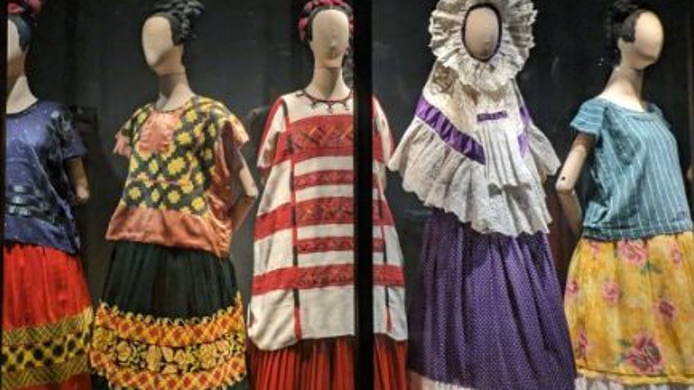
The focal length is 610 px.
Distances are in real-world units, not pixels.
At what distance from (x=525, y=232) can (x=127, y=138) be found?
42.3 inches

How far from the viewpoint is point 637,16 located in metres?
1.82

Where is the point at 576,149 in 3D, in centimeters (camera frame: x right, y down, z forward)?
(60, -14, 183)

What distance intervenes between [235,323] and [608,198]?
1.06 m

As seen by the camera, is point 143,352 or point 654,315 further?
point 654,315

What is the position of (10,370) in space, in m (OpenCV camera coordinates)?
(-0.81, 0.42, 1.40)

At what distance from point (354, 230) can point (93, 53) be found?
2.72 ft

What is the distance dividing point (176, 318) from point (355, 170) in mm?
572

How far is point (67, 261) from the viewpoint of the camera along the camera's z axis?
1473 millimetres

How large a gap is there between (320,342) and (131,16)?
100 cm

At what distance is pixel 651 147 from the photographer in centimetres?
183

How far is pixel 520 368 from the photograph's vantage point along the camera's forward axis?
1.71 m

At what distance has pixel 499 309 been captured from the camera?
1712mm

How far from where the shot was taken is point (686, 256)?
5.96ft

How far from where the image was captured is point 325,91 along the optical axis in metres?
1.62

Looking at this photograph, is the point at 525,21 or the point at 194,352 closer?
the point at 194,352

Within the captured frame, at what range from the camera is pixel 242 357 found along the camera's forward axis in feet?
5.21

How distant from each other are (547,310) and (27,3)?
5.13ft

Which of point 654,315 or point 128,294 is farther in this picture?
point 654,315

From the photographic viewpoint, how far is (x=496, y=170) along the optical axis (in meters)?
1.71

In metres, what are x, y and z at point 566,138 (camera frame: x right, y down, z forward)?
(0.59, -0.17, 1.86)
